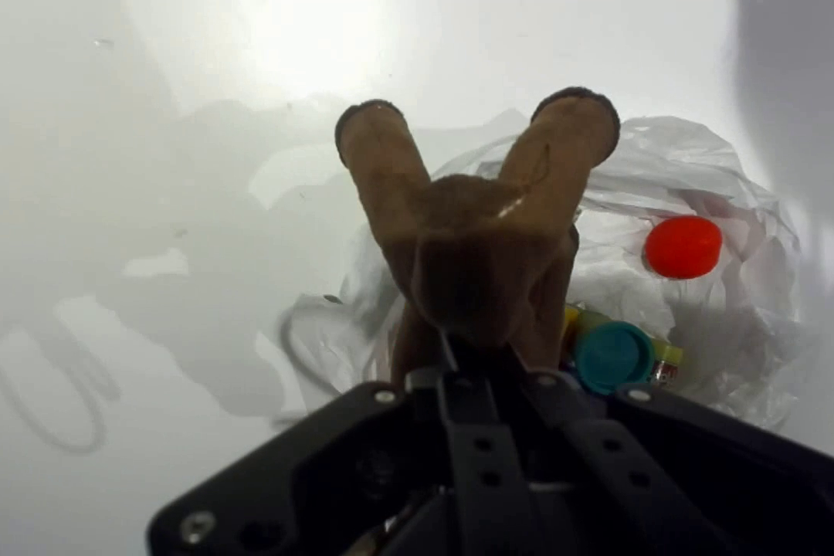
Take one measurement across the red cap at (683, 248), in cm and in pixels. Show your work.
Actual size ≈ 4.2 cm
Opposite edges: (683, 215), (683, 279)
Apparent size = 279 - 215 = 64 px
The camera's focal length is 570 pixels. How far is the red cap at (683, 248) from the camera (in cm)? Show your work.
Depth = focal length × actual size / apparent size = 570 × 4.2 / 64 = 37.4 cm
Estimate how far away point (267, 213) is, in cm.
41.2
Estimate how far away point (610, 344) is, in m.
0.374
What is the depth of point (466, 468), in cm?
9.2
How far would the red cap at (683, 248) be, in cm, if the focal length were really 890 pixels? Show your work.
Depth = focal length × actual size / apparent size = 890 × 4.2 / 64 = 58.4 cm
